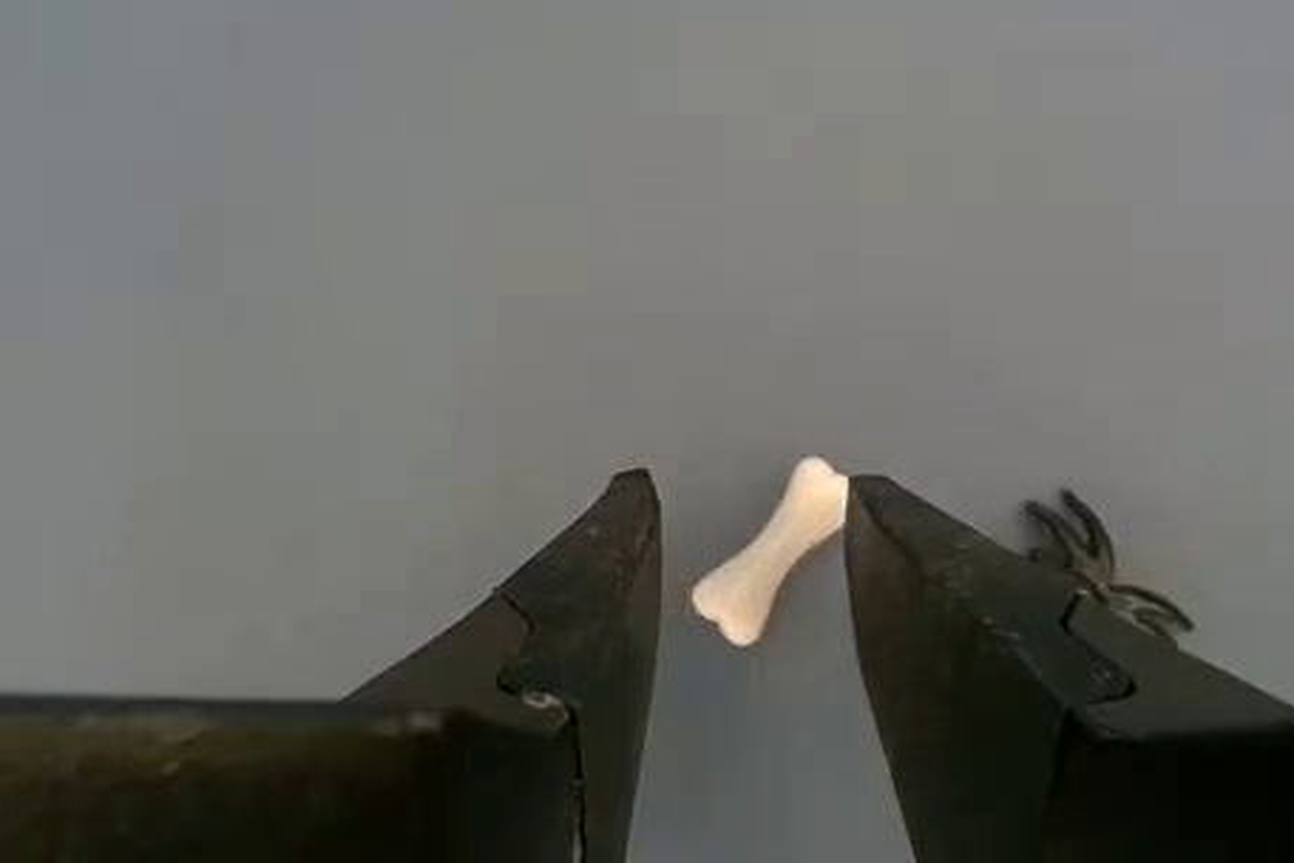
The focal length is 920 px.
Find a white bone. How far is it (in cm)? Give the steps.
Position in the image: (736, 591)
Opposite edges: (717, 623), (841, 475)
Size in pixels = √((841 − 717)² + (623 − 475)²) = 193 px
Actual size ≈ 2.5 cm
Depth = focal length × actual size / size in pixels = 920 × 2.5 / 193 = 11.9 cm
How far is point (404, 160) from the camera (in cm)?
13.4
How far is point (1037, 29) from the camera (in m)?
0.136
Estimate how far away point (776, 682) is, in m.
0.115
